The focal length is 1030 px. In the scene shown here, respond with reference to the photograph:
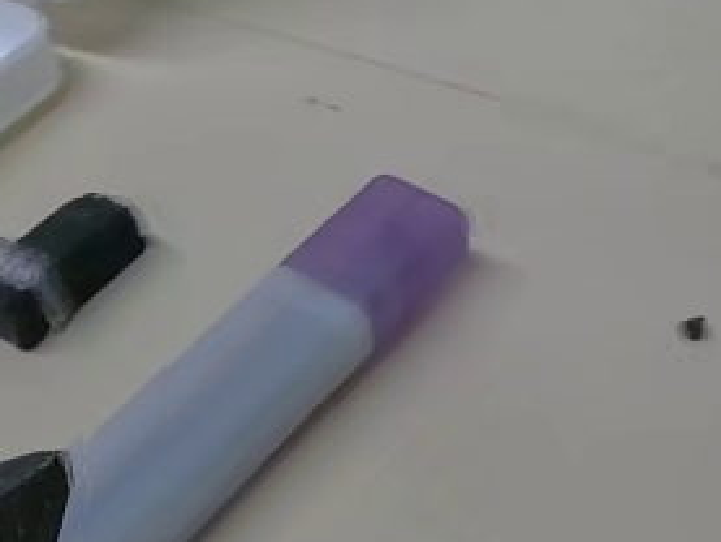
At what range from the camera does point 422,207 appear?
219 millimetres

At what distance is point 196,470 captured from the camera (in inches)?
7.17

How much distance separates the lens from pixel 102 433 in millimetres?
191

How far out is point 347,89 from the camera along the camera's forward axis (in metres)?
0.28

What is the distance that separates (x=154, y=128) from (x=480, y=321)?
0.11 metres

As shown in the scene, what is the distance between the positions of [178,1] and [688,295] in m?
0.18

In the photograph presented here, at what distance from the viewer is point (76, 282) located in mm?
218

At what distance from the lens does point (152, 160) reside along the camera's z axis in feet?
0.86

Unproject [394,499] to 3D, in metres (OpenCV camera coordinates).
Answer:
(0.006, 0.042, 0.184)

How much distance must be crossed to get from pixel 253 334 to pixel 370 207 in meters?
0.04

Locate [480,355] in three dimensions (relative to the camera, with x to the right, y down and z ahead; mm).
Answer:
(24, 18, 209)

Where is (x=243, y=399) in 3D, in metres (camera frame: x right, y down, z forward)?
(-0.022, 0.024, 0.190)

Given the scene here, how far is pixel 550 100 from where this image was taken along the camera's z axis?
27.3cm

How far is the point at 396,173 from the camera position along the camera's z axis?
25.3 cm

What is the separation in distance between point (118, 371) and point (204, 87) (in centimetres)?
10.3

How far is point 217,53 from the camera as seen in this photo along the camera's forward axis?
296 millimetres
